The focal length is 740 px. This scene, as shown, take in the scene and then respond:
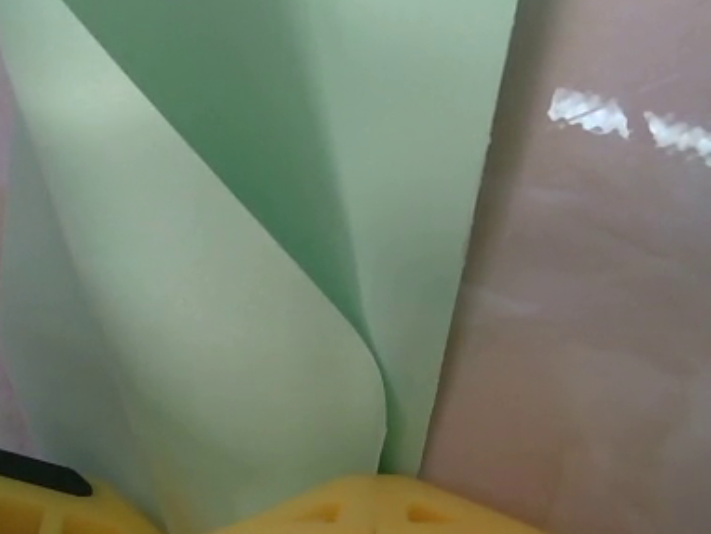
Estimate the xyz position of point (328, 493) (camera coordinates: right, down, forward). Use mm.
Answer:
(-3, 26, 85)

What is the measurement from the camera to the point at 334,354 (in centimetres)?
8.8

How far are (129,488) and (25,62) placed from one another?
7.2 centimetres

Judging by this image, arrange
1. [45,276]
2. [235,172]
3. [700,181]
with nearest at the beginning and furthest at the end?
[700,181]
[235,172]
[45,276]

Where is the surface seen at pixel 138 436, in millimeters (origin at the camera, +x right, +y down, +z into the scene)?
(-33, 26, 113)

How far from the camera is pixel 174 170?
9.1 cm

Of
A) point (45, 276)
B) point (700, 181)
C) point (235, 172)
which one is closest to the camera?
point (700, 181)

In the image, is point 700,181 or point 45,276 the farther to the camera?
point 45,276

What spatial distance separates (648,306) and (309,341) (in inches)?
1.52

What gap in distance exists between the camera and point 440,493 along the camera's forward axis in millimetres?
85

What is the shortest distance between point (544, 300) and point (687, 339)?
0.015 m

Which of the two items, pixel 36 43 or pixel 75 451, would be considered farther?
pixel 75 451

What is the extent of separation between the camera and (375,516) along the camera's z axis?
79mm

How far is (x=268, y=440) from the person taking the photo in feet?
0.310

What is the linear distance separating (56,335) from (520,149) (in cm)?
9.5

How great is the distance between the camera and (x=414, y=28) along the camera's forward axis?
0.075 meters

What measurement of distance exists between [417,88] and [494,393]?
35mm

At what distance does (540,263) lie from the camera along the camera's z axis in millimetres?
77

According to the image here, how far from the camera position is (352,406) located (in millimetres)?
89

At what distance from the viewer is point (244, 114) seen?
9.1 cm

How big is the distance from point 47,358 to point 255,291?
67mm

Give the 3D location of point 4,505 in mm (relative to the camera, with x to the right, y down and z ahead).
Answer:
(-52, 35, 111)

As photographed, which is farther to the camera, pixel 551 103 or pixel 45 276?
pixel 45 276
